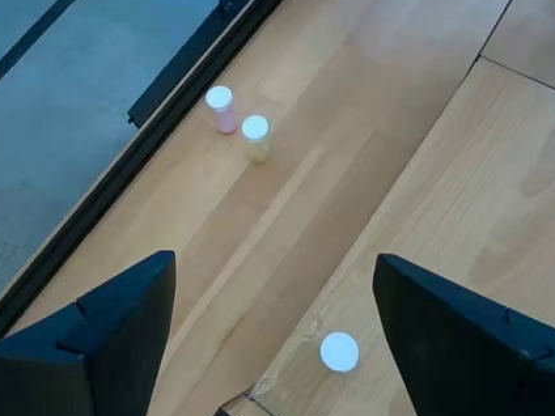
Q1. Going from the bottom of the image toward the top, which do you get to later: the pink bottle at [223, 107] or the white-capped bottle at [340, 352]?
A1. the pink bottle

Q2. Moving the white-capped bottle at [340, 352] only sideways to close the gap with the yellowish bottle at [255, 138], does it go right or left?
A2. left

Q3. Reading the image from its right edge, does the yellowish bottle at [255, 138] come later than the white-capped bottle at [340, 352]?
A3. yes

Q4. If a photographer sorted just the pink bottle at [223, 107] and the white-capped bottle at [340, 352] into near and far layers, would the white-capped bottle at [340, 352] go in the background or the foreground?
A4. the foreground

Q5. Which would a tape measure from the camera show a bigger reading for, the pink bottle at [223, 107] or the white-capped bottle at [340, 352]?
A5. the pink bottle

